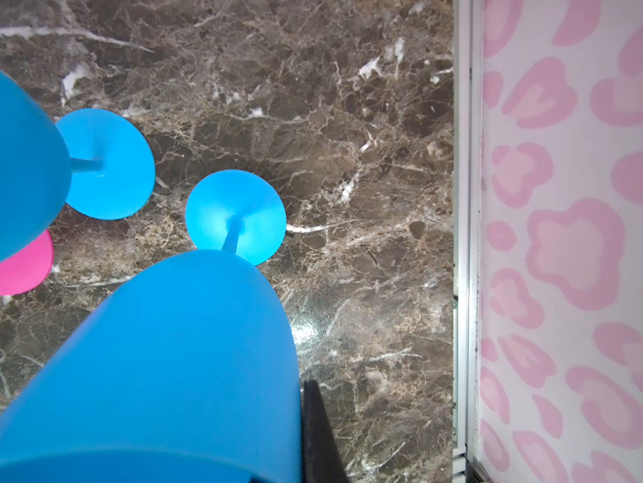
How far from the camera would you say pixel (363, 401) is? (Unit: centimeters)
29.7 centimeters or so.

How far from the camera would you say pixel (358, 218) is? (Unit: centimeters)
24.8 centimeters or so.

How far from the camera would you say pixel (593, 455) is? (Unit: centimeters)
27.7 centimeters or so.

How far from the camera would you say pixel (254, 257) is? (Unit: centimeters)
20.3 centimeters or so.

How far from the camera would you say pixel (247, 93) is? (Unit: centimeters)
20.3 centimeters or so.

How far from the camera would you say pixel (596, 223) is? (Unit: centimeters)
23.9 centimeters or so.

